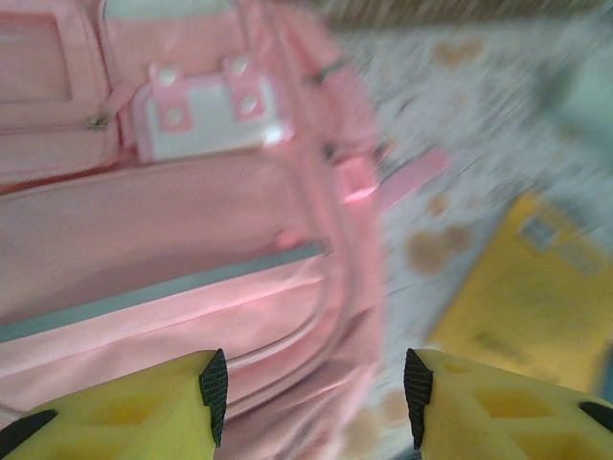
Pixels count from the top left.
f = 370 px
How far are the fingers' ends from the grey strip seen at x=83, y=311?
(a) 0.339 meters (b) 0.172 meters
(b) 0.172 meters
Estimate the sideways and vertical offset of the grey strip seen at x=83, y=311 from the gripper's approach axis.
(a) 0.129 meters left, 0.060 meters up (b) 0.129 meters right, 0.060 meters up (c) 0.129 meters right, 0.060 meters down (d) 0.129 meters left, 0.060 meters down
(d) 0.129 meters left, 0.060 meters down
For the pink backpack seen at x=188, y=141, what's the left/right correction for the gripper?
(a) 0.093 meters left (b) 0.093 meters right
(a) 0.093 meters left
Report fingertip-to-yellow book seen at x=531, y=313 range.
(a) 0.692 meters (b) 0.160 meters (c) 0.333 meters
(c) 0.333 meters
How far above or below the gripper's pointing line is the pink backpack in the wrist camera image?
0.011 meters up
